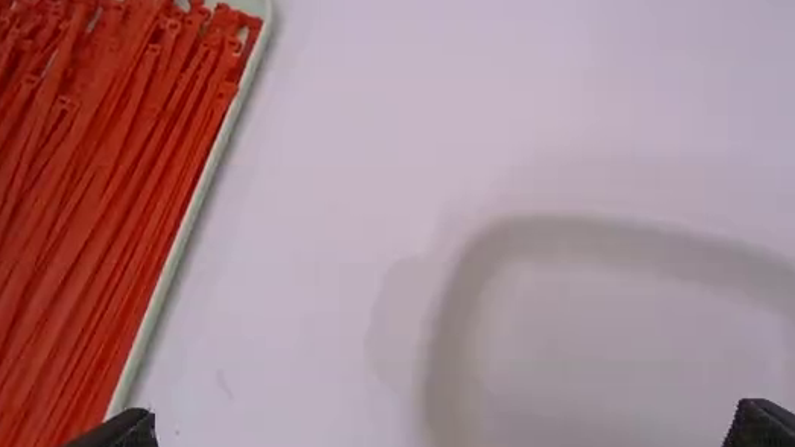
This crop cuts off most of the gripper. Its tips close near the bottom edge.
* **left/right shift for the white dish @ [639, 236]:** right by 0.094 m
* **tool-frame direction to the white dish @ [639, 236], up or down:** down
